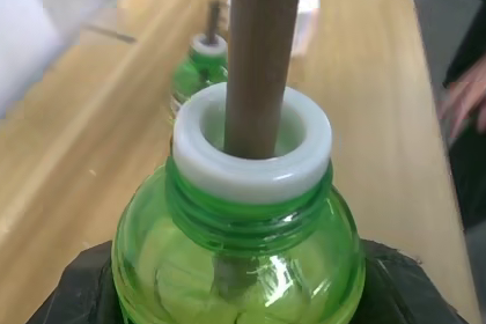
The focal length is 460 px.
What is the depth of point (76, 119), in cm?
29.7
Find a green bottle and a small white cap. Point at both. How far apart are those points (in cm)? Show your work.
Green bottle: pixel (238, 255), depth ≈ 6.5 cm
Small white cap: pixel (281, 177), depth ≈ 5.8 cm
Offset in the image plane ≈ 1.2 cm
Depth offset = 6.5 - 5.8 = 0.7 cm
Total distance = √(offset in the image plane² + depth offset²) = √(1.2² + 0.7²) = 1.4 cm
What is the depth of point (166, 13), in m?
0.420
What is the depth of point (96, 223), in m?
0.235
